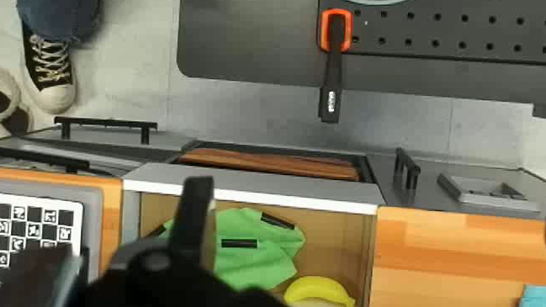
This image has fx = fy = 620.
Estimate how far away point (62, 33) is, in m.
1.244
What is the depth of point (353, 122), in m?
1.320
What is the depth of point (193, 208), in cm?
13.3
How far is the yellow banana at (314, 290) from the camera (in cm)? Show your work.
Actual span ≈ 8.3 cm
Edges: (288, 288), (347, 294)
Apparent span = √((347 - 288)² + (294 - 288)²) = 59 px
Depth = focal length × actual span / apparent span = 620 × 8.3 / 59 = 87.2 cm
